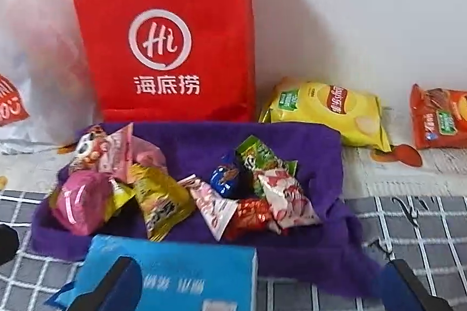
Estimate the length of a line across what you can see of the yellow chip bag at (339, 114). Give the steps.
Real size ≈ 16.4 cm
Edge pixels: (273, 98), (381, 125)
Size in the image = √((381 - 273)² + (125 - 98)²) = 111 px
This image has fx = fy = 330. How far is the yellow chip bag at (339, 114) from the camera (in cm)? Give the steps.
Depth = focal length × real size / size in the image = 330 × 16.4 / 111 = 48.8 cm
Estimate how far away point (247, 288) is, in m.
0.246
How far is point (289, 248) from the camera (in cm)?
29.6
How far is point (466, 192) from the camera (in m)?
0.400
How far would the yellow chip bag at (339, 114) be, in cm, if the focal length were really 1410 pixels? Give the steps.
Depth = focal length × real size / size in the image = 1410 × 16.4 / 111 = 208.3 cm
